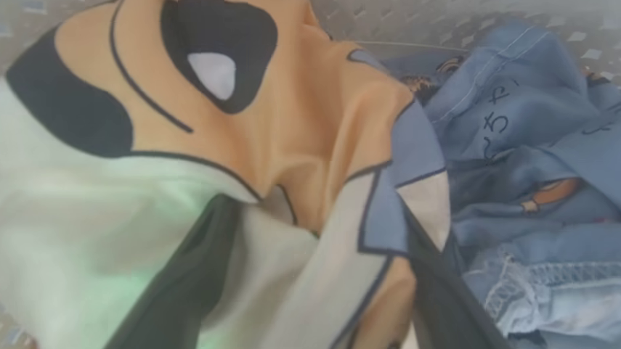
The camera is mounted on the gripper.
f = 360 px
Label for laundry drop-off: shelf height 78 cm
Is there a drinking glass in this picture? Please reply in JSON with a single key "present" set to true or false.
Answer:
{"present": false}
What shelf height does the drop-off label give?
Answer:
78 cm
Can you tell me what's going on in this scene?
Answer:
A dark two-fingered gripper is at a piece of cream and orange fabric with a bold, dark-outlined cartoon print. Beside it on the right lies crumpled blue fabric with dark written characters and a gathered edge. Behind them is a pale grey surface with a pattern of small light marks.
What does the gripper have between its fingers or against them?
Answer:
It is touching a cream and orange fabric with a cartoon print.
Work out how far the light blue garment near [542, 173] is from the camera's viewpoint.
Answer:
133 millimetres
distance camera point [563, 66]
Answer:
142 millimetres
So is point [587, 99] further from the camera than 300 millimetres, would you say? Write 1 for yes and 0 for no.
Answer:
0
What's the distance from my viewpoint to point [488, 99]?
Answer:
151 millimetres
